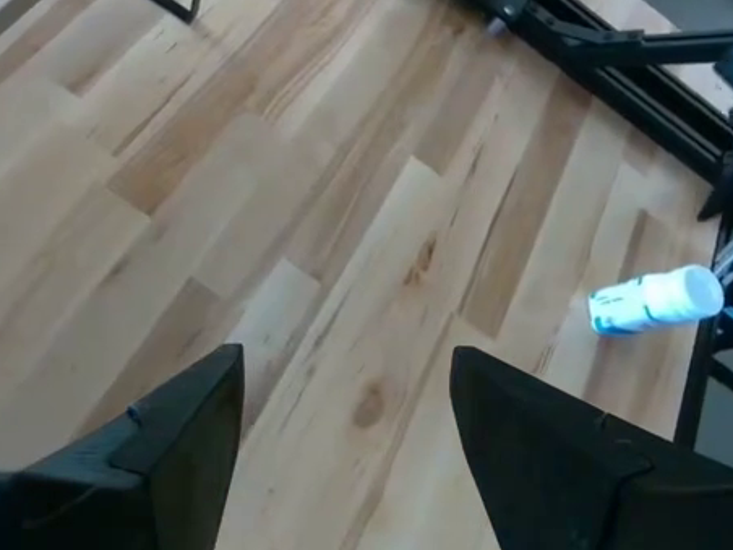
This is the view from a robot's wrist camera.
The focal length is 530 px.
Input: What's the camera's distance to the spot at x=21, y=98?
a) 327 millimeters
b) 687 millimeters
c) 3027 millimeters
d) 1442 millimeters
Output: a
Input: What's the camera's distance to the blue label @ x=655, y=300?
a) 48 millimeters
b) 98 millimeters
c) 201 millimeters
d) 414 millimeters
Output: d
Input: What's the camera's distance to the spot at x=23, y=117?
a) 1049 millimeters
b) 180 millimeters
c) 325 millimeters
d) 584 millimeters
Output: c
